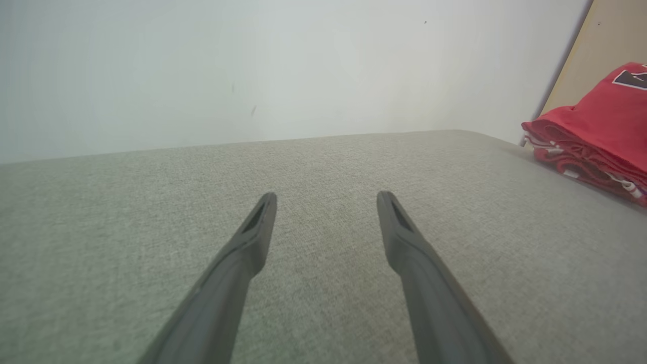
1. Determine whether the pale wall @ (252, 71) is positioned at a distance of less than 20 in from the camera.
yes
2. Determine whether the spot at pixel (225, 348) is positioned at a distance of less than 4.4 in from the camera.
yes
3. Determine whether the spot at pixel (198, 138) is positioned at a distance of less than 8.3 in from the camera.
no
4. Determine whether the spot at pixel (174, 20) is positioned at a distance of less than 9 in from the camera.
no
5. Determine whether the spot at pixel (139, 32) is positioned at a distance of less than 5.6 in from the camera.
no
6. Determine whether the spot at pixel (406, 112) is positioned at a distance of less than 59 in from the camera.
yes
